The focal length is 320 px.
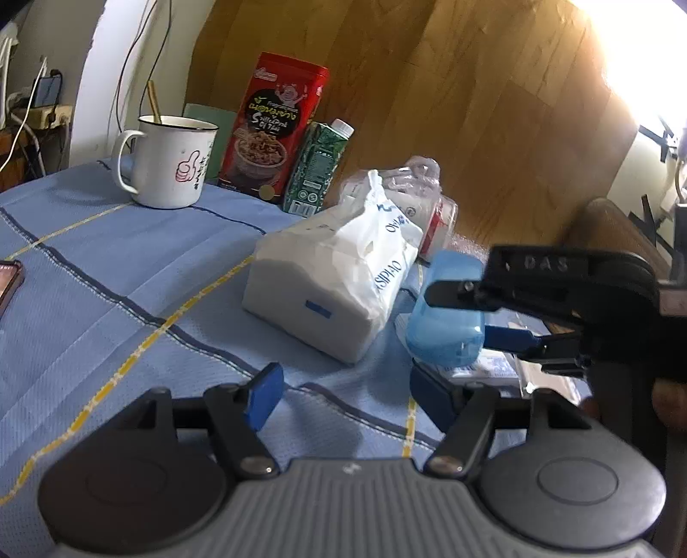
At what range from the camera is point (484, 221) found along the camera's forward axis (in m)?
0.491

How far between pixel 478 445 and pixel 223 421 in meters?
0.065

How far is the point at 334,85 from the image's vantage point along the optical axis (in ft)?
1.374

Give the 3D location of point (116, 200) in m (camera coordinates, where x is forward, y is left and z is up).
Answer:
(0.250, 0.238, 0.097)

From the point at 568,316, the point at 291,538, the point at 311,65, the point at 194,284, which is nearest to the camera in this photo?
the point at 291,538

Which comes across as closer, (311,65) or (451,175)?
(311,65)

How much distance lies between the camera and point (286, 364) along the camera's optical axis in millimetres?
179

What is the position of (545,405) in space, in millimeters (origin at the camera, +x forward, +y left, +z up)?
(78, -57, -32)

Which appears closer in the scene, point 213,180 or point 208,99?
point 213,180

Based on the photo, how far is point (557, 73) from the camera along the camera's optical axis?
34.1cm

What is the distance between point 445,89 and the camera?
1.309ft

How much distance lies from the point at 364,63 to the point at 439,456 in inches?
20.14

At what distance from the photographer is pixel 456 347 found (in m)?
0.193

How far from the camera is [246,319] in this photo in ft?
0.646

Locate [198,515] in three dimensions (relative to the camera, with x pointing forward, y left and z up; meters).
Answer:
(0.040, 0.026, -0.038)

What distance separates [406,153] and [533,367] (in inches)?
14.27

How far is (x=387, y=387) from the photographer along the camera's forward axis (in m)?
0.194

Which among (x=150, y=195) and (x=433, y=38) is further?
(x=433, y=38)

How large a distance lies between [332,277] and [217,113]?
354 mm

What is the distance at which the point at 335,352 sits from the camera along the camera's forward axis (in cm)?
19.4

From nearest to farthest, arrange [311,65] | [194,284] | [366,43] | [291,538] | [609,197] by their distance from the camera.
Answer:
[291,538], [194,284], [311,65], [366,43], [609,197]

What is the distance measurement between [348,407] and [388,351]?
6.5 cm

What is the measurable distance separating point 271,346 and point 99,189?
27.5 cm
